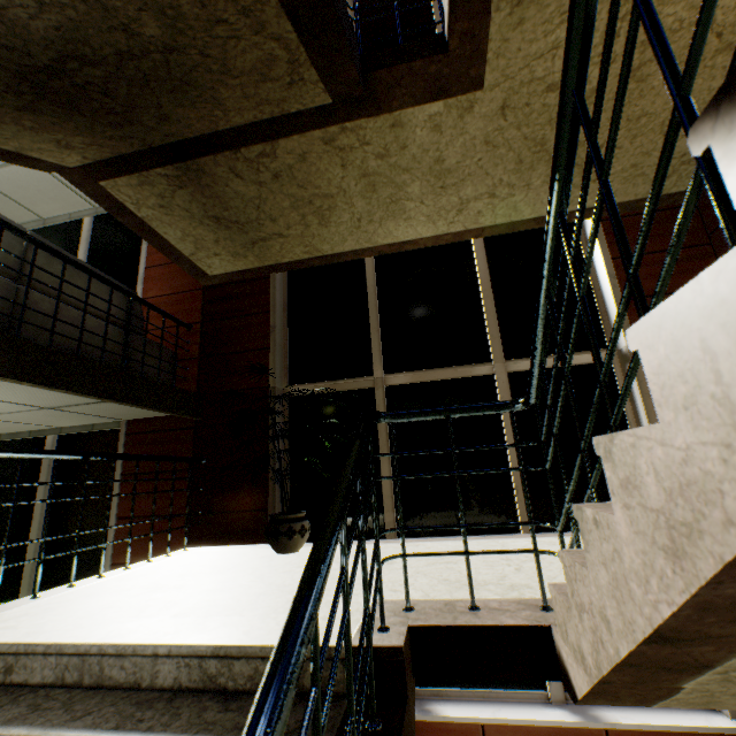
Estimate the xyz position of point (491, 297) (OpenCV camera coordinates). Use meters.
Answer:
(1.47, -0.84, 4.36)

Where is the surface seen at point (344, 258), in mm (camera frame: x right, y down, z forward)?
(-300, -1395, 4676)

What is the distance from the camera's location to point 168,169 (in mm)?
3195

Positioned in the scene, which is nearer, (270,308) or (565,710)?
(565,710)

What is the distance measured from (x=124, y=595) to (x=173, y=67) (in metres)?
3.19

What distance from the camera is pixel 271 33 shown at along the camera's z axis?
1.84 m

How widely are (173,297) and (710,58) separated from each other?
5.86 metres

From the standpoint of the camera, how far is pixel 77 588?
106 inches

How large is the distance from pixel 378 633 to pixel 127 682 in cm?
114

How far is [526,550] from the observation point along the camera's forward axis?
5.80ft

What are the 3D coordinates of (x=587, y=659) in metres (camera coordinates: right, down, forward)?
(0.68, 0.90, 1.13)

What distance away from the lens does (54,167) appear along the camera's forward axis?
9.78 feet

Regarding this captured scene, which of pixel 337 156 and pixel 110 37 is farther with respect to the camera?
pixel 337 156

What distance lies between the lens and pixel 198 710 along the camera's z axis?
1.42m

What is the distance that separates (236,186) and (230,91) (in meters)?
1.19

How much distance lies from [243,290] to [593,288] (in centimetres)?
432

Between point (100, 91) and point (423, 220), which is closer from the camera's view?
point (100, 91)

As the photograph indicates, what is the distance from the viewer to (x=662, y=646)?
796 millimetres

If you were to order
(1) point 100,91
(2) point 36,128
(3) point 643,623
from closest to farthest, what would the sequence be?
(3) point 643,623 < (1) point 100,91 < (2) point 36,128

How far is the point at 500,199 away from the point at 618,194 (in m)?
1.26

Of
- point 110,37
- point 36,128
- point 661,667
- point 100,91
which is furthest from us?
point 36,128

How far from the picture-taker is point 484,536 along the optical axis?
3.56 meters

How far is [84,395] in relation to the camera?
3.08m
